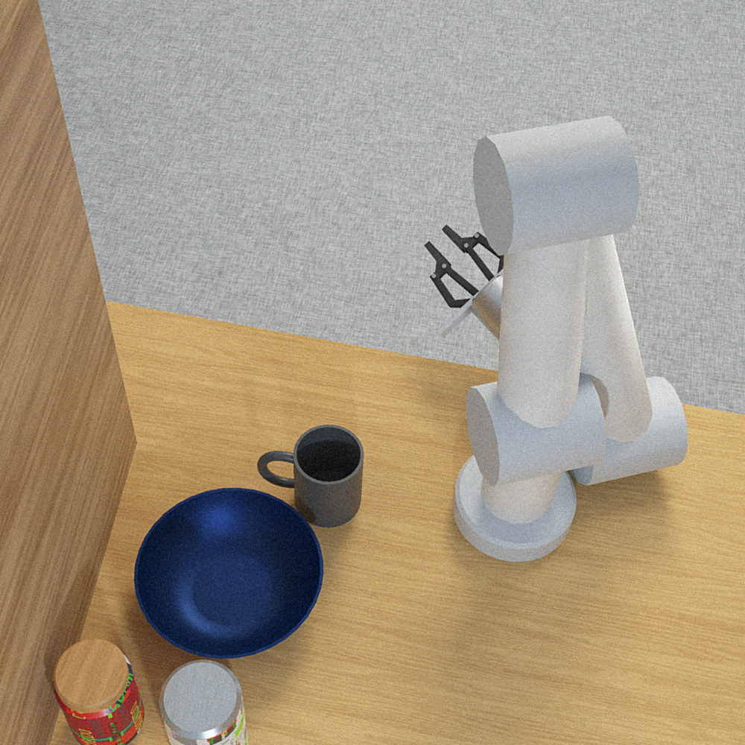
### How far are the bowl at [229, 573] and the can at [203, 705] from each other?
About 8.3 inches.

### Which of the jar at [98, 693] and the mug at [322, 463] is at the greater distance from the camera?
The mug.

### closer one? the bowl at [229, 573] / the can at [203, 705]
The can.

### the spot at pixel [601, 217] vs the spot at pixel [693, 346], which is further away
The spot at pixel [693, 346].

### Give me the range from the camera to the spot at pixel [342, 153].
About 102.7 inches.

### How much depth separates the spot at pixel [195, 628] from the spot at pixel [652, 144]?
About 60.4 inches.

### What's the spatial distance between the mug at [322, 463] and the jar at [98, 693]?
About 13.4 inches.

### need distance the spot at pixel [195, 628] to the spot at pixel [342, 153]
About 64.8 inches.

